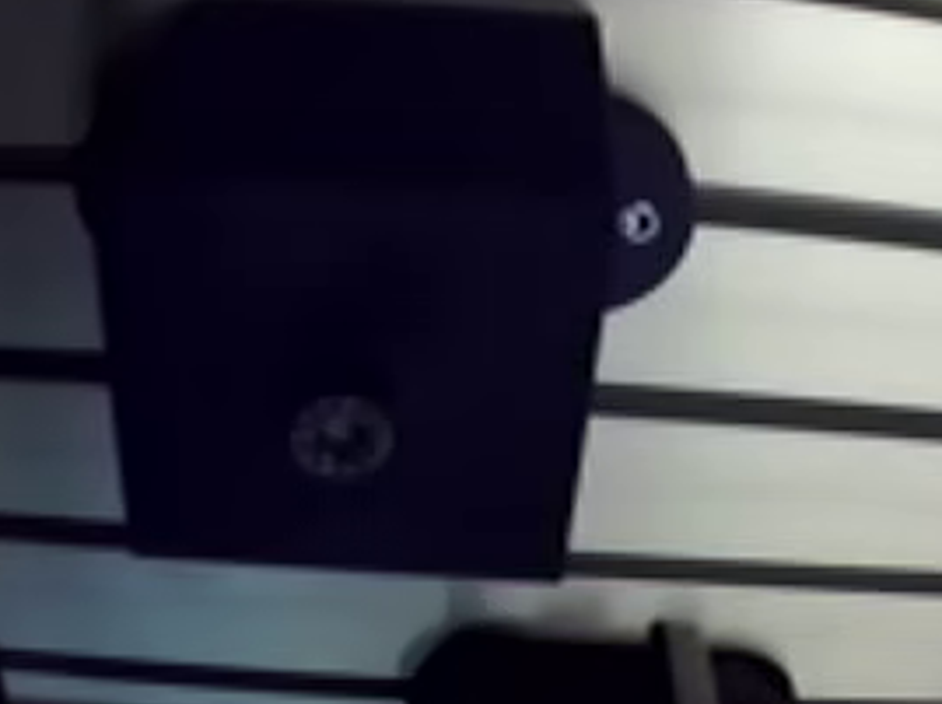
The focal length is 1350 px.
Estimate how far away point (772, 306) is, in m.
0.275
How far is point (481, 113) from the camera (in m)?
0.198
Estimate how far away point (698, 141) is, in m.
0.249
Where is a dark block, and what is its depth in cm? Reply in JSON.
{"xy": [344, 159], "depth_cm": 18.4}
